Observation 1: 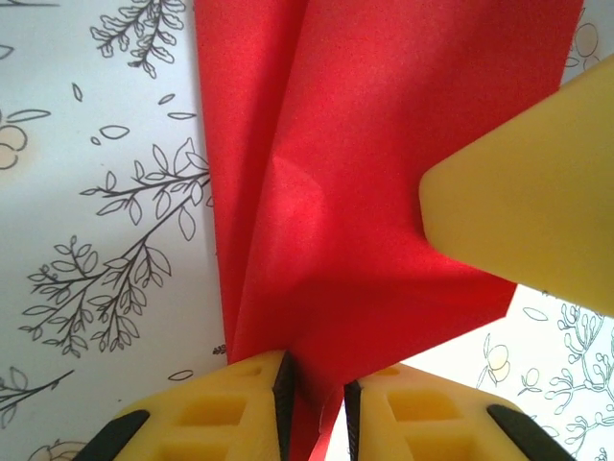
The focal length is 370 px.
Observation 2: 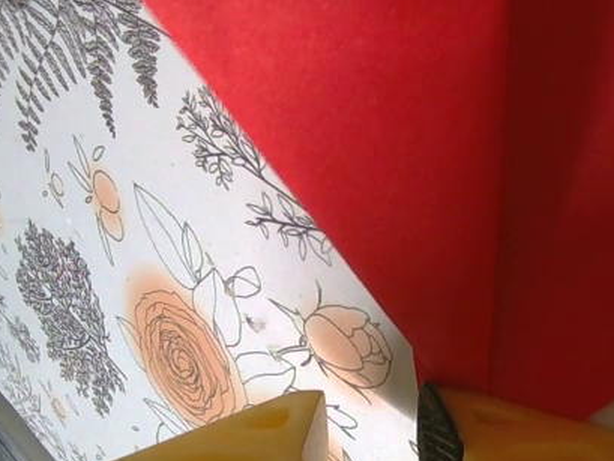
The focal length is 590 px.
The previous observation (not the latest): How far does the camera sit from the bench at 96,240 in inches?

3.0 in

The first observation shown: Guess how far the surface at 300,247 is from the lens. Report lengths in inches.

3.5 in

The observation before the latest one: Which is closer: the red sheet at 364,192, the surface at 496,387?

The red sheet at 364,192

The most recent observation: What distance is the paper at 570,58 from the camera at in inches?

2.2 in

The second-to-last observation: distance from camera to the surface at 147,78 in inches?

3.1 in

